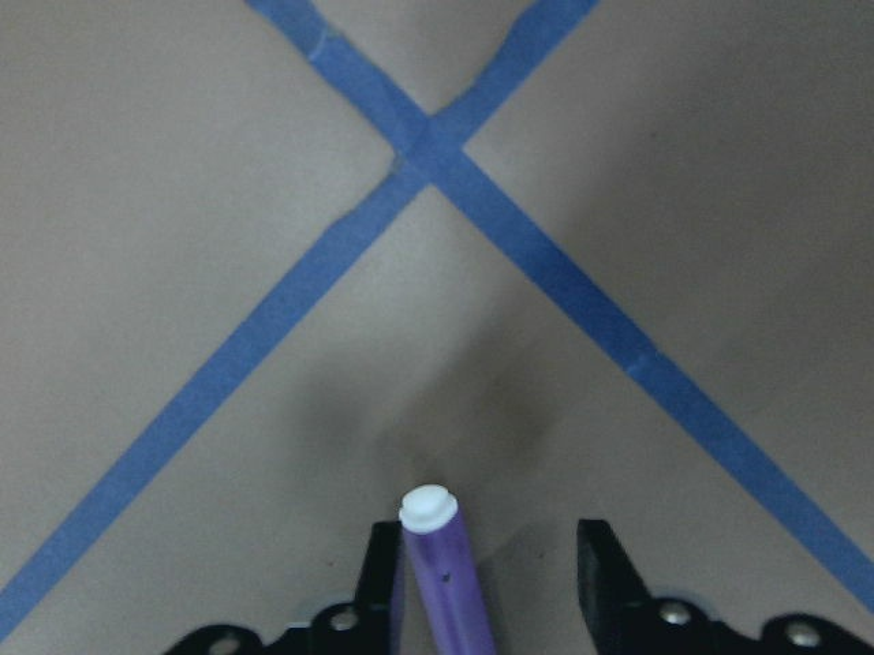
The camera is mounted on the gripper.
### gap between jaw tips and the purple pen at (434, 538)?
0.6 in.

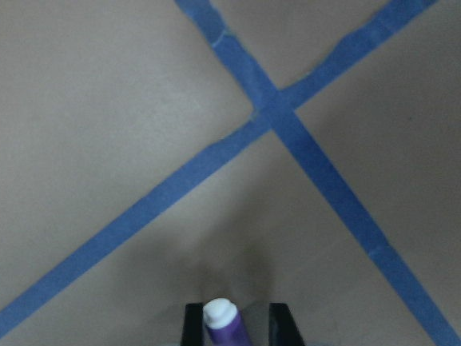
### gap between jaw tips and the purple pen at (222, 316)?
0.5 in.

